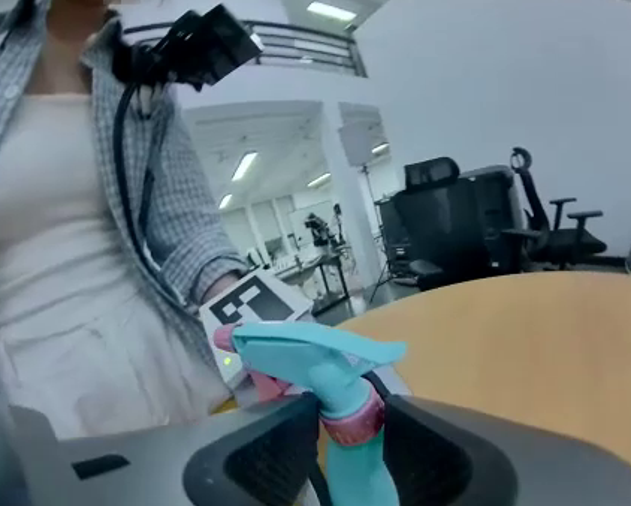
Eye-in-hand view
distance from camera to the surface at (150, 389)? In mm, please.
~211 mm
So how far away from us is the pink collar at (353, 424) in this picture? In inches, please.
~3 in
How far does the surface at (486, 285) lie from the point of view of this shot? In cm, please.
~42 cm
